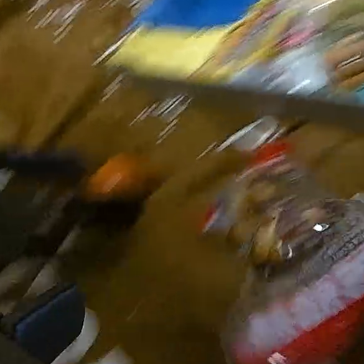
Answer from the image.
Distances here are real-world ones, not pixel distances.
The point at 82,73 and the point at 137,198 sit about 19.1 centimeters from each other.
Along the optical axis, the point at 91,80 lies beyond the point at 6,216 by 20.4 centimeters.
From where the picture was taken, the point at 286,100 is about 22.3 centimeters away.
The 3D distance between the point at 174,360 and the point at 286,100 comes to 13.3 centimeters.
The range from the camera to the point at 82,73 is 40.4 centimeters.
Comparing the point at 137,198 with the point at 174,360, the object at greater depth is the point at 137,198.
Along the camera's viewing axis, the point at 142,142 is 31.9 centimeters out.
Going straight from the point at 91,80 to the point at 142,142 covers 11.2 centimeters.
